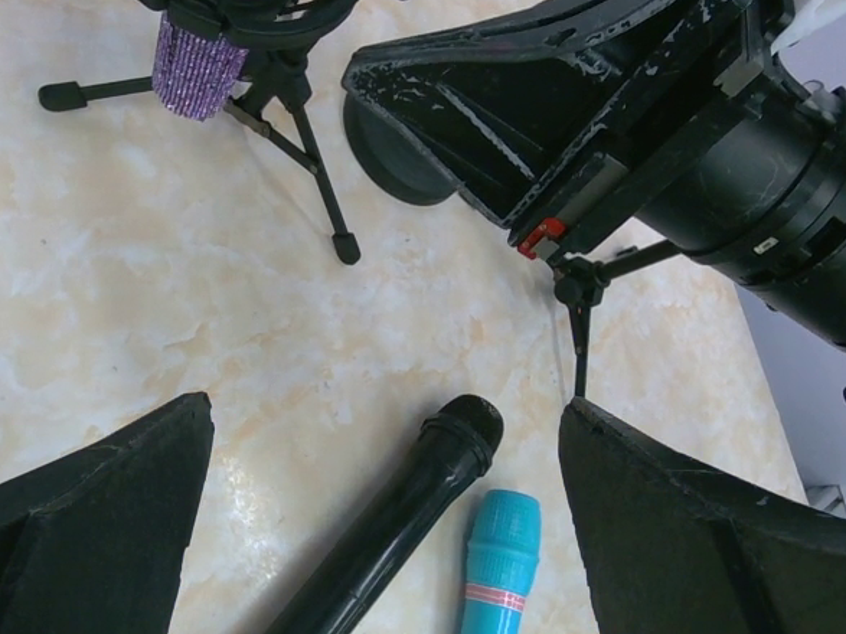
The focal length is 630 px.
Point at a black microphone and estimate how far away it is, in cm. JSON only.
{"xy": [447, 461], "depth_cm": 37.2}
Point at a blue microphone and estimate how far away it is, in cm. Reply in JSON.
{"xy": [502, 549], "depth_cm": 38.3}
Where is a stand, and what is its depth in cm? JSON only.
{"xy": [273, 69], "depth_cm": 33.5}
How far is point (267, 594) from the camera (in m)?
0.332
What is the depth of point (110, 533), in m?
0.096
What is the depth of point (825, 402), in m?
0.730
